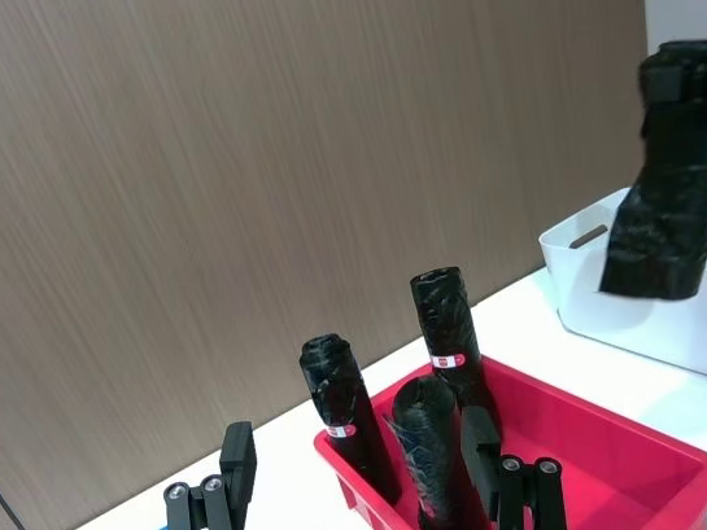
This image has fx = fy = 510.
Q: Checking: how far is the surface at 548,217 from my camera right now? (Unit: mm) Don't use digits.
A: seven hundred sixty-eight millimetres
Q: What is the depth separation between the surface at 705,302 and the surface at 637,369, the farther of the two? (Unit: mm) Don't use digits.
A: seventy-six millimetres
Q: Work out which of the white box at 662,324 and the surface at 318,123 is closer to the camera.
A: the white box at 662,324
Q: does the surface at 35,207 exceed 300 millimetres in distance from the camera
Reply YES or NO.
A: YES
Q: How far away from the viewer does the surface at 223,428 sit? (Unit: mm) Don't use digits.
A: five hundred eighty-six millimetres
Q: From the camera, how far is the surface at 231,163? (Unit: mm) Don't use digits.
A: five hundred thirty-five millimetres
